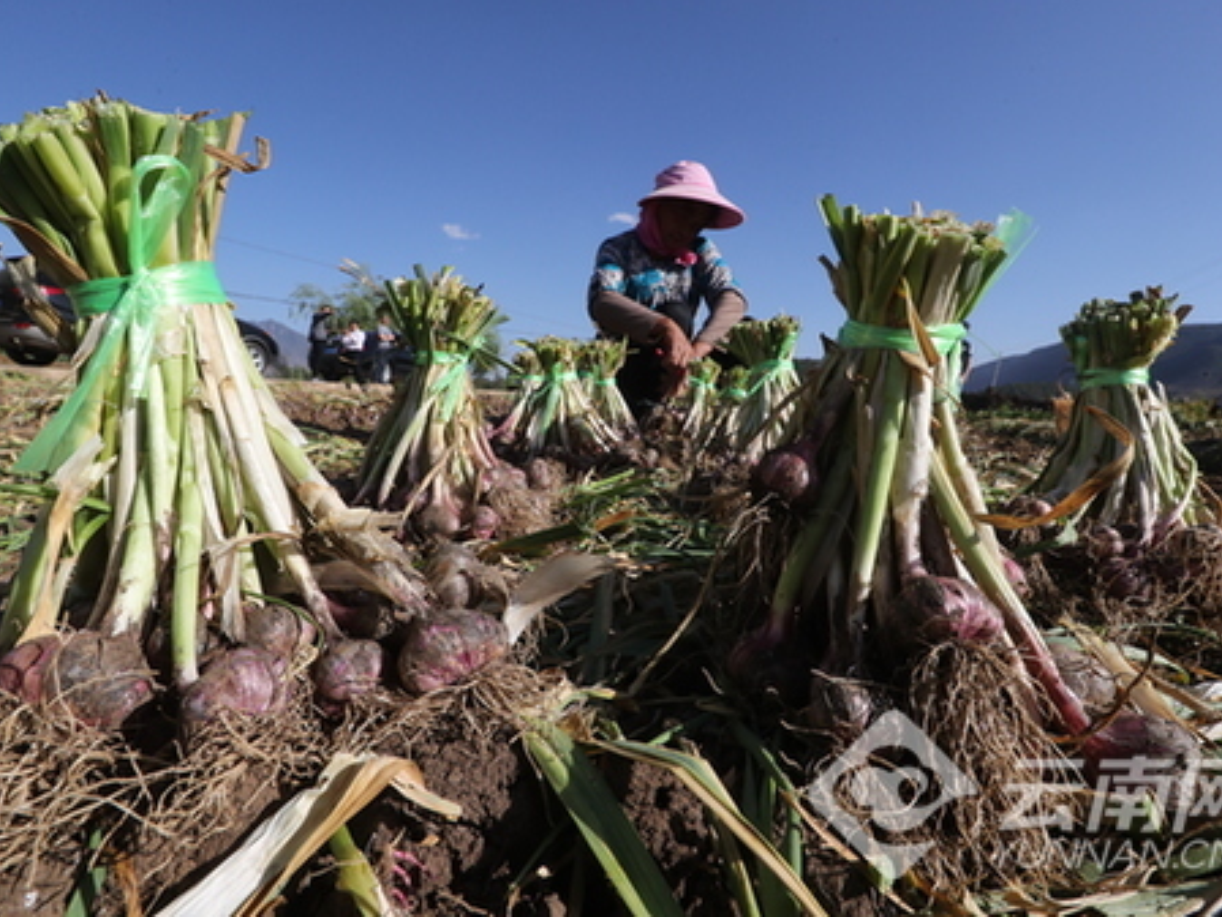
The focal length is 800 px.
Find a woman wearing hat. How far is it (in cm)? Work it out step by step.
Position in the image: (668, 284)
Endpoints: (638, 414), (692, 161)
Size in pixels = √((692 − 638)² + (414 − 161)²) = 259 px
True size ≈ 92.2 cm
Depth = focal length × true size / size in pixels = 800 × 92.2 / 259 = 284.8 cm
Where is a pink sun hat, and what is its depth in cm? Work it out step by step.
Position in the image: (695, 191)
Endpoints: (662, 172), (744, 219)
Size in pixels = √((744 − 662)² + (219 − 172)²) = 95 px
True size ≈ 32.8 cm
Depth = focal length × true size / size in pixels = 800 × 32.8 / 95 = 276.2 cm
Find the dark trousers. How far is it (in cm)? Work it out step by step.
Position in the image: (651, 365)
Endpoints: (632, 412), (684, 303)
Size in pixels = √((684 − 632)² + (412 − 303)²) = 121 px
True size ≈ 51.4 cm
Depth = focal length × true size / size in pixels = 800 × 51.4 / 121 = 339.8 cm
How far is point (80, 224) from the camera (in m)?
1.125
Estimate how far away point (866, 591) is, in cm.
116.8
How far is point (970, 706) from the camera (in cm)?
105.0
